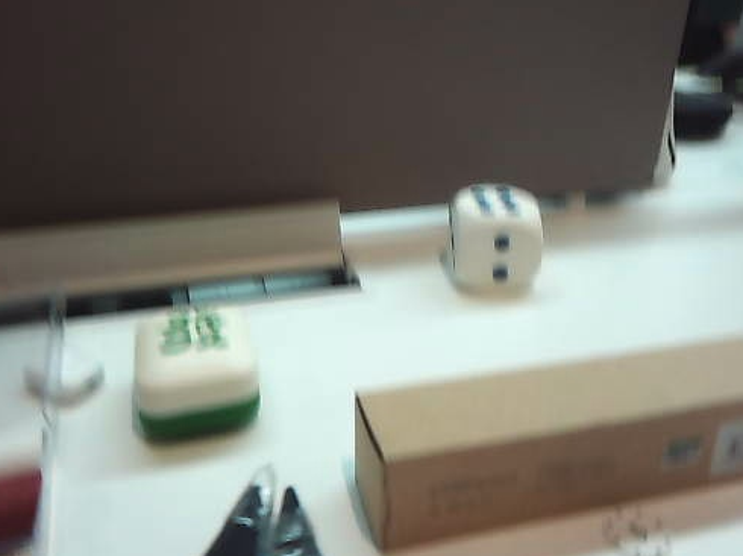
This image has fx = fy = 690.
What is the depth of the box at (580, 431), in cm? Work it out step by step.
Physical span ~ 9.0 cm
Edges: (570, 361), (591, 508)
Span in the image = sqrt((591 - 570)**2 + (508 - 361)**2) = 148 px
Distance = focal length * physical span / span in the image = 690 * 9.0 / 148 = 42.0 cm
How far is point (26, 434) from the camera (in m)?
0.44
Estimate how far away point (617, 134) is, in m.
0.83
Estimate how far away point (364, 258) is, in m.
0.76
